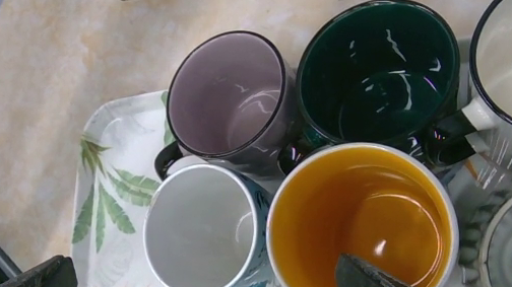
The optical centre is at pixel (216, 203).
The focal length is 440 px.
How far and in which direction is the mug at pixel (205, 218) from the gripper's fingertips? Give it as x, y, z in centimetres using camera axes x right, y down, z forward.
(-0.3, -1.0, 14.9)

